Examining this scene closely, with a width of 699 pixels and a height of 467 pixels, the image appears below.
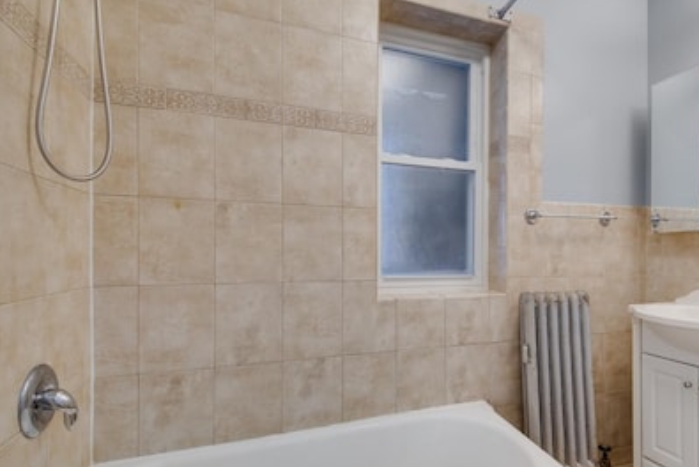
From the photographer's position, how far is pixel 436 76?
7.06 ft

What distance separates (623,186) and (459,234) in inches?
37.7

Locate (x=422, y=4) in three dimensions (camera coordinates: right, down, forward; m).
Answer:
(0.33, -0.94, 1.90)

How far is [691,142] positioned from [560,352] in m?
1.19

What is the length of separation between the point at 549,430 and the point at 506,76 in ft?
5.34

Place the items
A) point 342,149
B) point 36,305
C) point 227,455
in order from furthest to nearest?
point 342,149, point 227,455, point 36,305

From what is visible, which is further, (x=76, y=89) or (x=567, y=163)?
(x=567, y=163)

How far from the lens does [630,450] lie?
1.98m

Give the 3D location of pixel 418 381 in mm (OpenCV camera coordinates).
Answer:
(300, 629, 1722)

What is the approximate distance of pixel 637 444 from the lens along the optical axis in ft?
5.57

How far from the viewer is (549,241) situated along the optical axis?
1.96 meters

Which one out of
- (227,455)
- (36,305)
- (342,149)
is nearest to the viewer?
(36,305)

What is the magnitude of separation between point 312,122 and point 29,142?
0.84 m

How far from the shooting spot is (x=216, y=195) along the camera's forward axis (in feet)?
5.34

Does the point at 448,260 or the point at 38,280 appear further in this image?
the point at 448,260

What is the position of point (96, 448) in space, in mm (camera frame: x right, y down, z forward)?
(-806, 718, 1492)

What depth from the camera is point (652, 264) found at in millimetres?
2055

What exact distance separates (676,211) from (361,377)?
1.72m

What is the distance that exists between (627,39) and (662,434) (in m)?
2.02

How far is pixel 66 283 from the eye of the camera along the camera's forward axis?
4.46 ft

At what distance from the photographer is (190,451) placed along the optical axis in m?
1.48

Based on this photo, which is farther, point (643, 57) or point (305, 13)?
point (643, 57)

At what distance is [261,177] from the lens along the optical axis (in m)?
1.67
